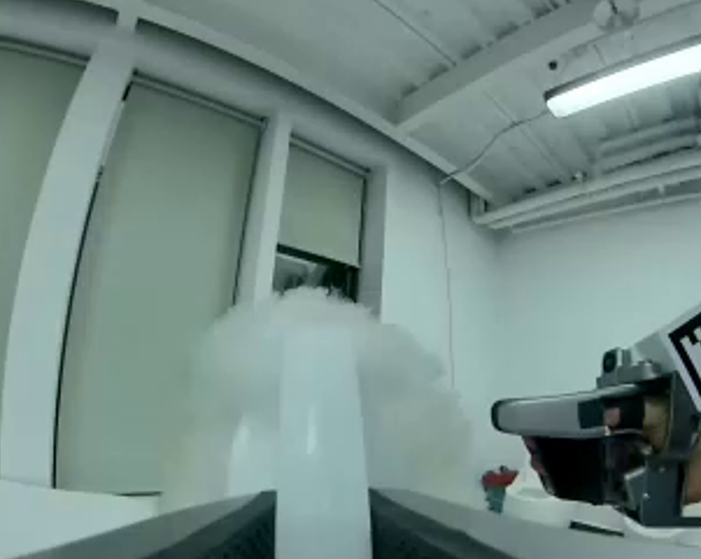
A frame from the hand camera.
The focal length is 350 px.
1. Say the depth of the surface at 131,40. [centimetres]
I'd say 139.7 centimetres.
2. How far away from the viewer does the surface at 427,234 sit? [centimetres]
Roughly 262.6 centimetres from the viewpoint.
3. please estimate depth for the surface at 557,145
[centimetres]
Roughly 254.0 centimetres.
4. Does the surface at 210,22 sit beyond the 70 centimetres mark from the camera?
yes
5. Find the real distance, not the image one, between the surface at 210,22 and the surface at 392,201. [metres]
Looks like 1.532 metres.
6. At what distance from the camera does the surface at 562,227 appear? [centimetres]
It's roughly 295.8 centimetres from the lens.
